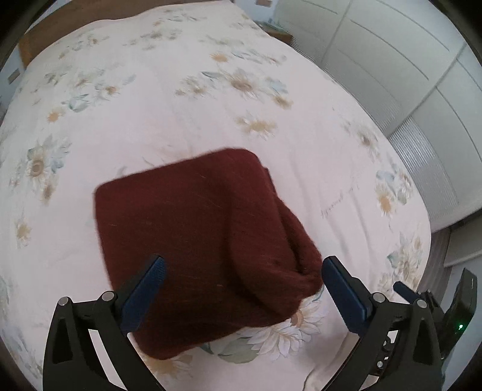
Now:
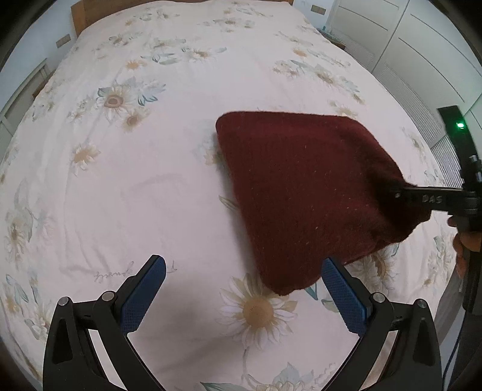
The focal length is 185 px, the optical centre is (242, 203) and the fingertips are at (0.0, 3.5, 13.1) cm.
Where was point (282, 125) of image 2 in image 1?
[143, 191]
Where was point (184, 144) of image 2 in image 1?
[79, 215]
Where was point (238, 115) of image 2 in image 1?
[105, 188]
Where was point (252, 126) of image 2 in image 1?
[116, 200]
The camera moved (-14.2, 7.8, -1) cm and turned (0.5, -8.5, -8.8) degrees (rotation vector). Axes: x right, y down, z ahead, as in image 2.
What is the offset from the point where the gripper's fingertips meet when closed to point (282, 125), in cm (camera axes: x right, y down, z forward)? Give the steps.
Match in image 1: (143, 191)
Lens distortion: too large to triangulate
Depth ≈ 24.1 cm
Right of the camera ≈ 5.7 cm
Down from the camera ≈ -10.9 cm
Offset = (right, down, depth) - fingertips = (5.7, -10.9, 24.1) - (0.0, 3.5, 13.1) = (5.7, -14.4, 11.0) cm
Between the fingers? no
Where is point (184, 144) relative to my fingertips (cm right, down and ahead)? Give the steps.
Match in image 1: (79, 215)
Lens distortion: too large to triangulate
Depth ≈ 26.3 cm
Right of the camera ≈ -8.9 cm
Down from the camera ≈ -9.0 cm
Offset = (right, down, depth) - fingertips = (-8.9, -9.0, 26.3) - (0.0, 3.5, 13.1) = (-8.9, -12.5, 13.2) cm
Between the fingers? no
